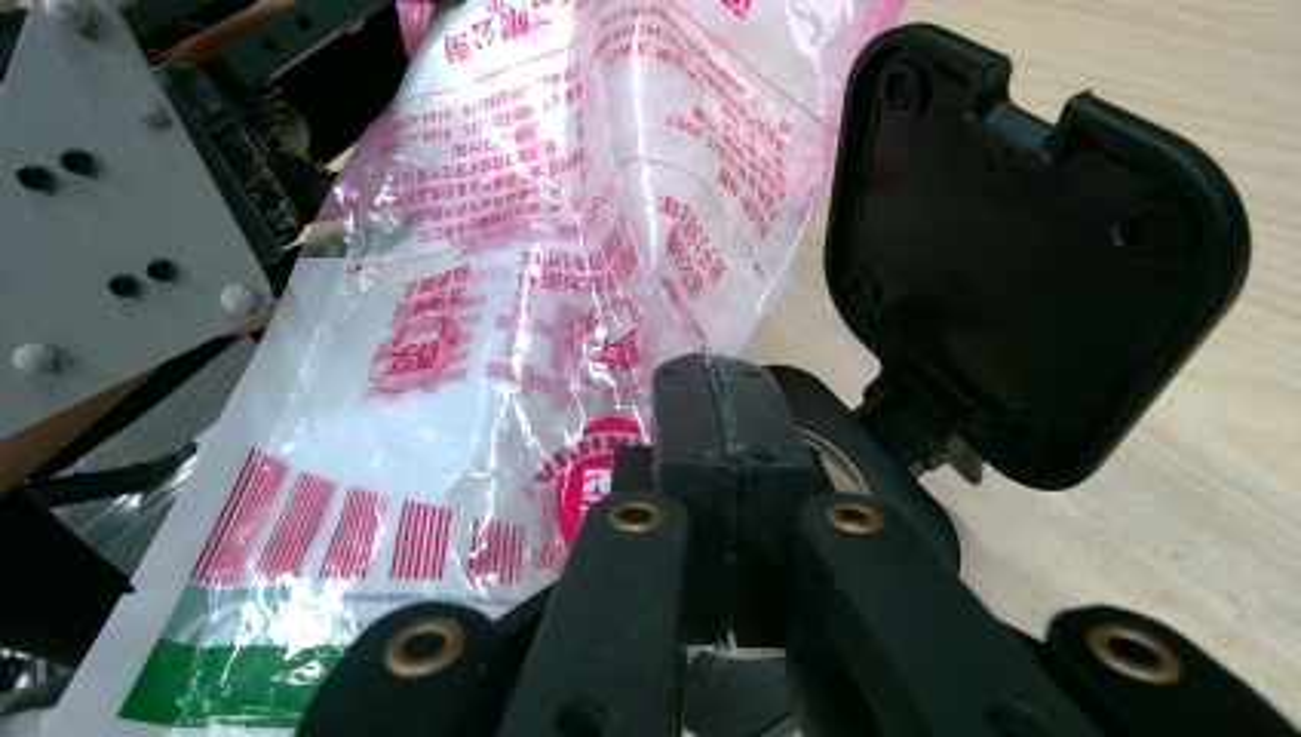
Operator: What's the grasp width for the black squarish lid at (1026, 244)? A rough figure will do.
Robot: 7 centimetres.
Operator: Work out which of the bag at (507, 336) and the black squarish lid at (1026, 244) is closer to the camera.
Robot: The black squarish lid.
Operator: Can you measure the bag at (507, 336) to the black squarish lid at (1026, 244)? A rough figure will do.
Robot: 9 centimetres.
